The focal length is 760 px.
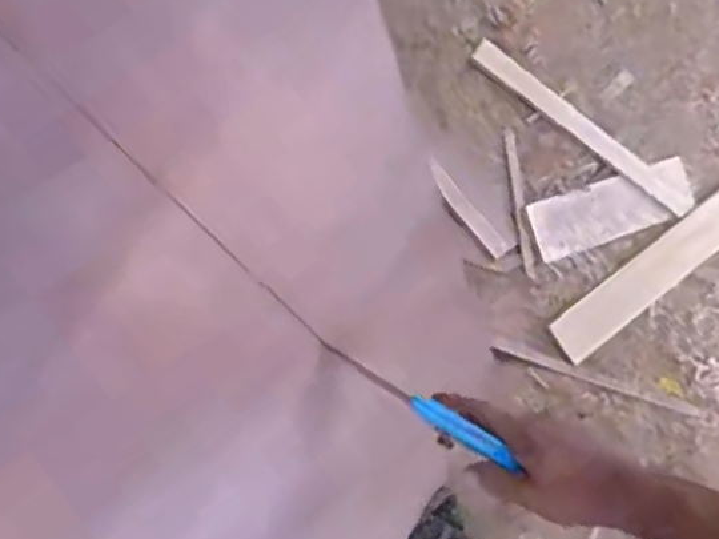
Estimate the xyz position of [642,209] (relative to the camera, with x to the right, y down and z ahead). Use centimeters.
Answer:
(54.2, -11.5, 141.7)

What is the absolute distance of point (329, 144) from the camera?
1.298 meters

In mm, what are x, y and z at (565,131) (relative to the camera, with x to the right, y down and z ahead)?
(384, -258, 1397)

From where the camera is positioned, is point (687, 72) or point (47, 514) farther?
point (687, 72)

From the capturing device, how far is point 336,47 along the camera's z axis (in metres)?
1.230

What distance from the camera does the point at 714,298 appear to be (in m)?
1.421

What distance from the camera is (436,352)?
4.261 feet

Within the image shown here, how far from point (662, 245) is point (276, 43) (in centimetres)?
81.3

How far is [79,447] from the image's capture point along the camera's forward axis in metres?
0.753

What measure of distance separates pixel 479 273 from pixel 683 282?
1.378ft

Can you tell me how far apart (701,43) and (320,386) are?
0.985 metres

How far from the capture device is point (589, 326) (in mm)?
1402

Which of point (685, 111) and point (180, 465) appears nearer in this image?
point (180, 465)

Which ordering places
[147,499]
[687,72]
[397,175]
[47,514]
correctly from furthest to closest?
1. [687,72]
2. [397,175]
3. [147,499]
4. [47,514]

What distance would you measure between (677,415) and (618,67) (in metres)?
0.666

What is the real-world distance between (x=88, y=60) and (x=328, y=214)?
42.6cm

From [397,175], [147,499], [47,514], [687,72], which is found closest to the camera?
[47,514]

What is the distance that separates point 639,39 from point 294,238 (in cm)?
76.9

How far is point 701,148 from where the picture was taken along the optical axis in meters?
1.460

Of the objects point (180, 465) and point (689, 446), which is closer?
point (180, 465)

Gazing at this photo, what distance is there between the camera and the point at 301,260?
1255mm

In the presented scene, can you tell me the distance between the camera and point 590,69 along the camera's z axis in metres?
1.406

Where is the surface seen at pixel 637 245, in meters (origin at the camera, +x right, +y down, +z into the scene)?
(0.535, -0.046, 1.426)
